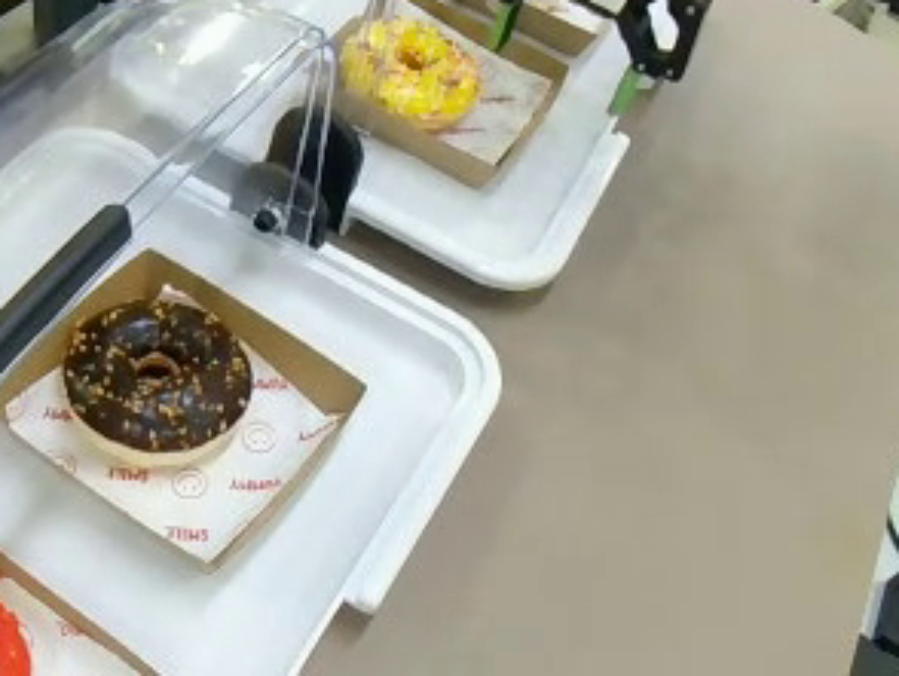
The real width of the chocolate donut located at (x=154, y=371) is roughly 9.1 centimeters.
Between the chocolate donut located at (x=154, y=371) and the yellow sprinkled donut located at (x=399, y=65), the one that lies farther from the camera is the yellow sprinkled donut.
The depth of the white display tray located at (x=230, y=631) is 50.2 centimeters.
The 3D distance between the white display tray located at (x=230, y=631) and the yellow sprinkled donut located at (x=399, y=65) comes to 39.1 centimeters.
